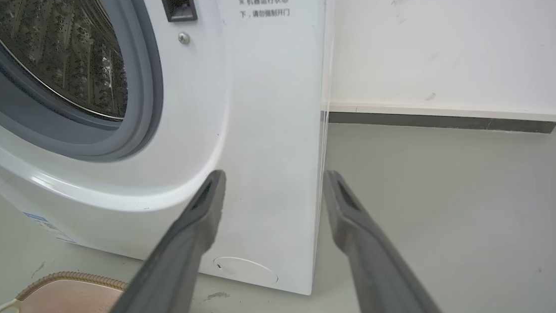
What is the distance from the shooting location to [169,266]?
66 millimetres

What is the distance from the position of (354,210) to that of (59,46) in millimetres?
695

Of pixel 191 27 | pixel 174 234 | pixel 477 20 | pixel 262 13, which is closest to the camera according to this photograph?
pixel 174 234

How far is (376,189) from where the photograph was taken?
65.1 centimetres

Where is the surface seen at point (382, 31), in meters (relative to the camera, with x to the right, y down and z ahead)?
(0.280, -0.334, 0.678)

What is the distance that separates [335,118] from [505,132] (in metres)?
0.515

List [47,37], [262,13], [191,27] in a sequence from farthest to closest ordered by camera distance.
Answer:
[47,37] > [191,27] > [262,13]

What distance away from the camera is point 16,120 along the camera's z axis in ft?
1.012

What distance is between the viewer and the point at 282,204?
0.269 m

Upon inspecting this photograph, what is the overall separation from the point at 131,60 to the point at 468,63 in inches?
31.91

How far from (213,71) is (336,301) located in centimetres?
45.8

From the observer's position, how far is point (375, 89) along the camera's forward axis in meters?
0.786

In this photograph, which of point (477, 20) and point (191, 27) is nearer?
point (191, 27)

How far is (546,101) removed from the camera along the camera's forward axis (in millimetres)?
694

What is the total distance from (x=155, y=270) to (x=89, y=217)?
46.2 centimetres

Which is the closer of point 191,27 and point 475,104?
point 191,27

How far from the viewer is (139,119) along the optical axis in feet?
0.815

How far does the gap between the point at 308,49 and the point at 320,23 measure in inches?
0.62

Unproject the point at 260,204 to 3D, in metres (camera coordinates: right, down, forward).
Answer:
(-0.020, 0.053, 0.277)

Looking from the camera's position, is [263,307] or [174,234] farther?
[263,307]

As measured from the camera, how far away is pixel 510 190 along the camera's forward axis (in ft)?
2.002

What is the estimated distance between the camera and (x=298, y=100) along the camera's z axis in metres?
0.180

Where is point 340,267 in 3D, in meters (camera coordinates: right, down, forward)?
(0.129, 0.228, 0.507)
